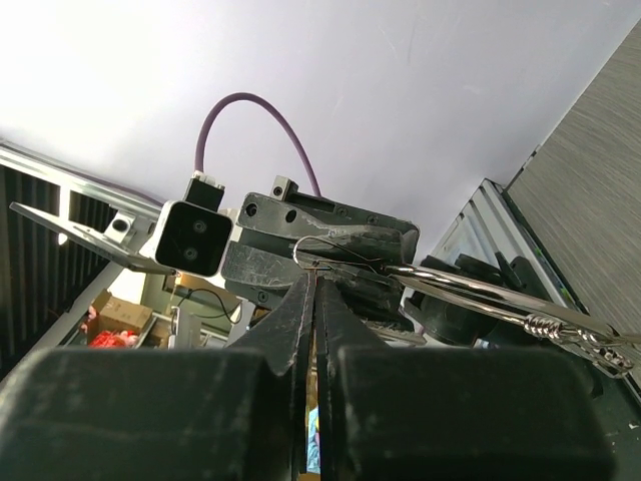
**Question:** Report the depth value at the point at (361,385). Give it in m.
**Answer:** 0.034 metres.

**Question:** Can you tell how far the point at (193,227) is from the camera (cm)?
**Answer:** 24.7 centimetres.

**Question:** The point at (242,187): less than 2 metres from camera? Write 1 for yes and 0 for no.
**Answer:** 1

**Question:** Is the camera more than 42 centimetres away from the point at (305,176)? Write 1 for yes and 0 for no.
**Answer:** 1

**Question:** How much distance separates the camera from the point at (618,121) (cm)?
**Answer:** 42.7 centimetres.

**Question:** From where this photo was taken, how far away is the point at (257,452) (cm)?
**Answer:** 4.0 centimetres.

